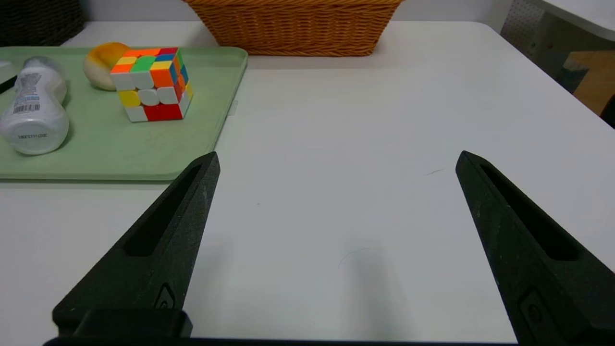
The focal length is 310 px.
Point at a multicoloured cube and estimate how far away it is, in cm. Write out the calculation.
Location: (148, 72)
Endpoints: (149, 48), (154, 121)
Size in the image = √((154 − 149)² + (121 − 48)²) = 73 px
Physical size ≈ 7.5 cm
Depth = focal length × physical size / size in the image = 310 × 7.5 / 73 = 31.8 cm
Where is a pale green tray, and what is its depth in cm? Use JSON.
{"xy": [114, 149], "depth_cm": 29.4}
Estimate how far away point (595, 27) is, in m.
0.551
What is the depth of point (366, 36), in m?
0.422
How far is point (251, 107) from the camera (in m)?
0.351
